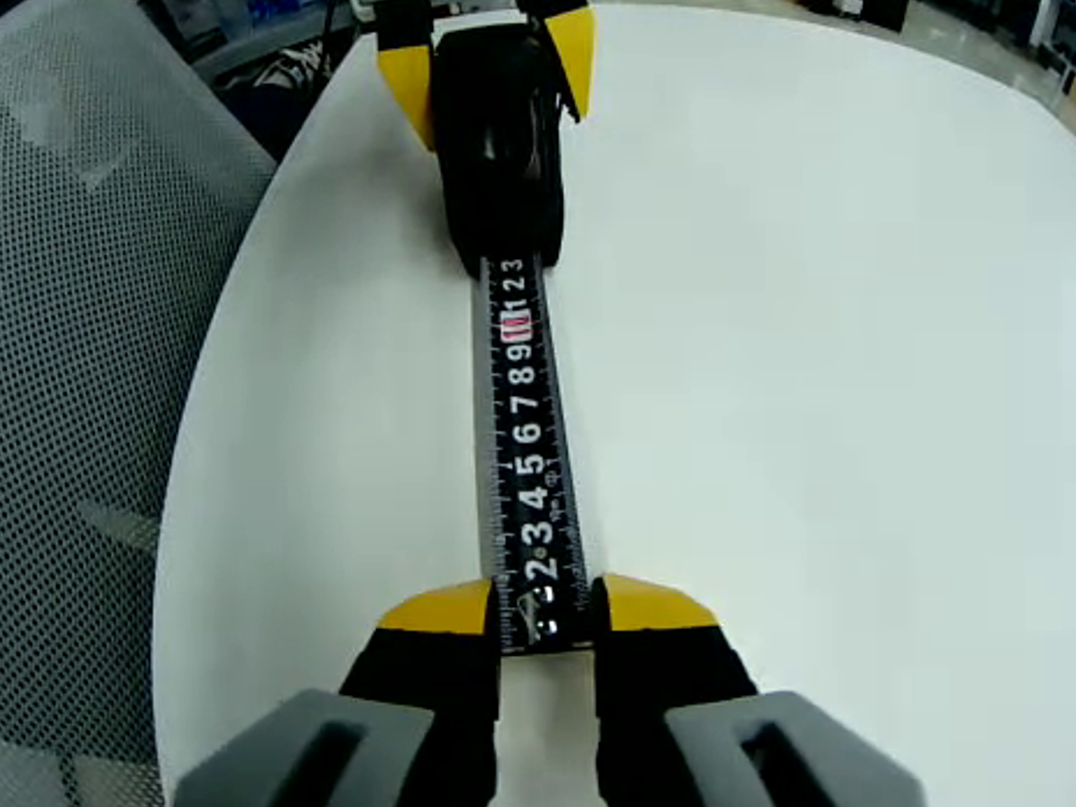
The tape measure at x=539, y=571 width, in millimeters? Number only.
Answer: 24
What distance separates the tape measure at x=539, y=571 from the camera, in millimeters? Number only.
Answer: 117
